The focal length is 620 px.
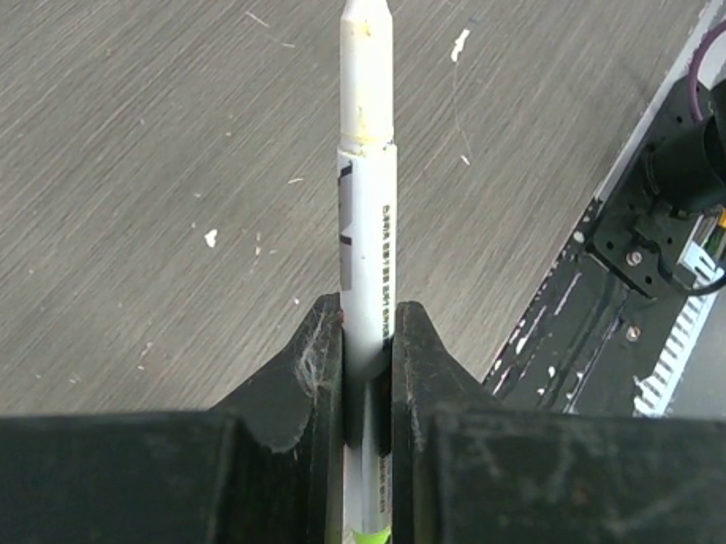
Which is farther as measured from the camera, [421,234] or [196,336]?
[421,234]

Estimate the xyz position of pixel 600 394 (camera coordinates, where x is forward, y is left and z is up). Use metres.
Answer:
(0.429, -0.164, -0.084)

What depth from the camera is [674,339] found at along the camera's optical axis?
0.460 m

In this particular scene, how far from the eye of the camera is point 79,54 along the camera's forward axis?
36.2 centimetres

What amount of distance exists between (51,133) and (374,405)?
0.309 meters

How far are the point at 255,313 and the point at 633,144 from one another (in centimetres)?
33.0

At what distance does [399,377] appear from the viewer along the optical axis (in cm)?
9.8

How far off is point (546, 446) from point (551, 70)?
49.2cm

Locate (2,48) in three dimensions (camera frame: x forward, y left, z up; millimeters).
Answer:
(348, 208, 129)

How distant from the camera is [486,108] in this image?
44.9 cm

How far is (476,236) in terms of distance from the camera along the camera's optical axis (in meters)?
0.426

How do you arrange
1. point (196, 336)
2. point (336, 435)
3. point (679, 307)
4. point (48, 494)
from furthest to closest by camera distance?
1. point (679, 307)
2. point (196, 336)
3. point (336, 435)
4. point (48, 494)

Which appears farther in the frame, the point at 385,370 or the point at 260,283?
the point at 260,283

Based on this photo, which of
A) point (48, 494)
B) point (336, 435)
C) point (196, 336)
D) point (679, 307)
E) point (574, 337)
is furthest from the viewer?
point (679, 307)

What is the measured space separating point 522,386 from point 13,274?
313 mm

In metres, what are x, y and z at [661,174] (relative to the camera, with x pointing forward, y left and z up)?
(0.460, -0.226, 0.073)

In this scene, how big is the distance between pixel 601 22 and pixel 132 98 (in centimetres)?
38.0

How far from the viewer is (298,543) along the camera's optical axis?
0.069 m

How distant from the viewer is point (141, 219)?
0.357m

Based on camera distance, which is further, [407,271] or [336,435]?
[407,271]

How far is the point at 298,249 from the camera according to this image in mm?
384

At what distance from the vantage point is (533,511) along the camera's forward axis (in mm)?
33

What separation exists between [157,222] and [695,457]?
1.166 feet
